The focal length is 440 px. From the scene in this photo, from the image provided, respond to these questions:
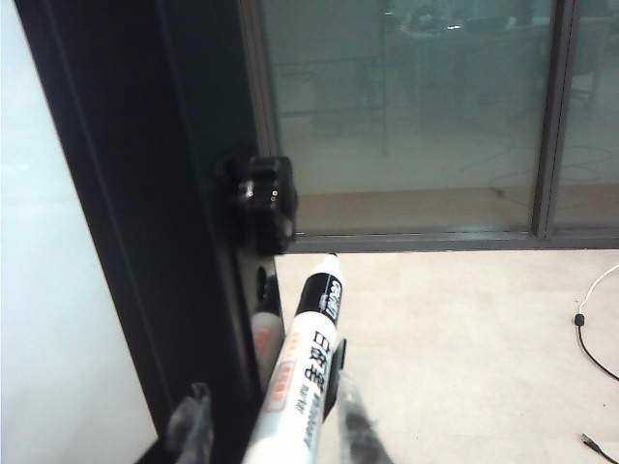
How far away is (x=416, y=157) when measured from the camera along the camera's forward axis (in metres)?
1.706

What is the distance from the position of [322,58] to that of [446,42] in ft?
1.405

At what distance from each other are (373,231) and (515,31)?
34.67 inches

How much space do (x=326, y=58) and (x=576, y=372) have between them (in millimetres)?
1265

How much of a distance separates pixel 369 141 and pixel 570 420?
109.7cm

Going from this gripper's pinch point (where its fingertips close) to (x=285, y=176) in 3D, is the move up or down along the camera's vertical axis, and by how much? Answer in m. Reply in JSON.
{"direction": "up", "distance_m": 0.049}

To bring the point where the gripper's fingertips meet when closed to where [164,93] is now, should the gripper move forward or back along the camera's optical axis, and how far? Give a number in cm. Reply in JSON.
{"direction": "back", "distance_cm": 2.5}

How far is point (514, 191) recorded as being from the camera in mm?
1731

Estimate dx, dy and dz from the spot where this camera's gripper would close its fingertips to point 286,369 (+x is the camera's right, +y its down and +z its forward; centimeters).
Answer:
(0.2, -0.2, 1.5)

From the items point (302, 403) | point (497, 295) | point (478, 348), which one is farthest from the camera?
point (497, 295)

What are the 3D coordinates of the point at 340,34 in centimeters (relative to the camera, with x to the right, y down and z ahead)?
(9.0, -68.3, 153.4)

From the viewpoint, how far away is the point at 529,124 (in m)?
1.608

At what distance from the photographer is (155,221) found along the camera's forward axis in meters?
0.083

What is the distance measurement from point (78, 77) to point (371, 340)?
139.0 centimetres

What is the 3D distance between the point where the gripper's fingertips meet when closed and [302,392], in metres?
0.010

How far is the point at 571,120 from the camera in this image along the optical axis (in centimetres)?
156.8

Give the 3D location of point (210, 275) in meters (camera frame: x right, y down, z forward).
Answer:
(-0.021, 0.009, 0.087)

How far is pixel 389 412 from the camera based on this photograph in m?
1.143

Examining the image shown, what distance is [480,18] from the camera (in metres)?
1.470

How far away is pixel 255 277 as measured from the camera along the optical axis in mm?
100

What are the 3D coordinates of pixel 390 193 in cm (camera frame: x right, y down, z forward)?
(30.5, -15.0, 178.5)

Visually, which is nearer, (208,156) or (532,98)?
(208,156)

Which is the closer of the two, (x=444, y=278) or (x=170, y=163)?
(x=170, y=163)

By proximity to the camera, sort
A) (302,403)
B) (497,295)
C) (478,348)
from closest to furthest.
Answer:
(302,403) → (478,348) → (497,295)

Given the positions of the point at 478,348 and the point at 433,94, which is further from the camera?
the point at 433,94

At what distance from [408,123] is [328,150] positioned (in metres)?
0.320

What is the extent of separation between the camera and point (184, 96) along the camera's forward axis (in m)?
0.072
